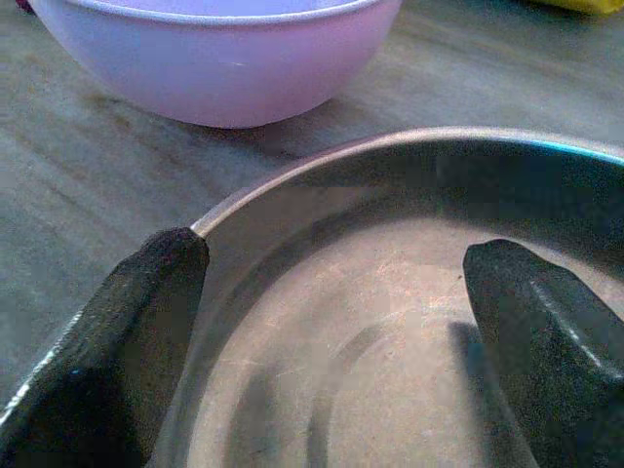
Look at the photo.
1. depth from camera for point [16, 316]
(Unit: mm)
About 114 mm
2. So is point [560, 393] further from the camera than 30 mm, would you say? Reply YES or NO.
YES
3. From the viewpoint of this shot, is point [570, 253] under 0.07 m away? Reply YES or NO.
NO
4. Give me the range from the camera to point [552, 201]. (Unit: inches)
About 4.8 in
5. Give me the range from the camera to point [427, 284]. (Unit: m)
About 0.122 m
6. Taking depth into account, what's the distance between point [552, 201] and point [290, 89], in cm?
About 9.0 cm
